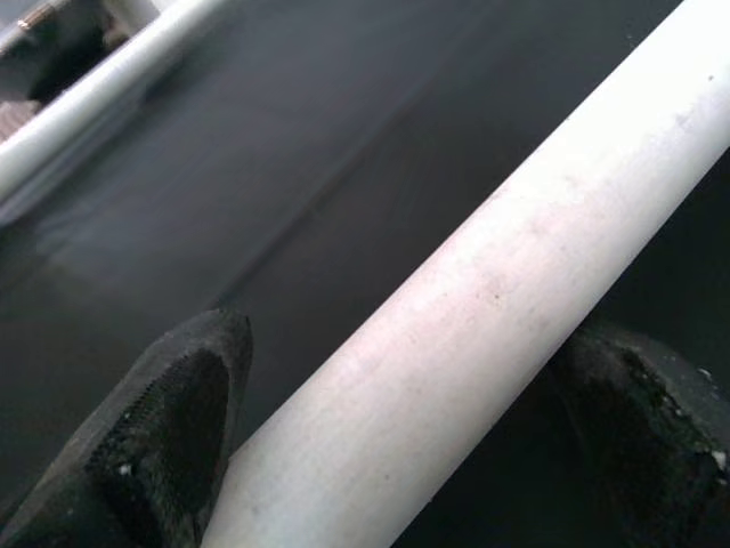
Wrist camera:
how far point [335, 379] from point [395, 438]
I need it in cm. 1.5 cm
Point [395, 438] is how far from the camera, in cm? 7.6 cm
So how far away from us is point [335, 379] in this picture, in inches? 3.2 in
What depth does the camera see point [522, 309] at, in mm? 79 mm
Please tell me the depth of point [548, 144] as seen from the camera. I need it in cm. 9.2 cm
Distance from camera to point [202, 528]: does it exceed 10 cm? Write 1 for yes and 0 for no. 0
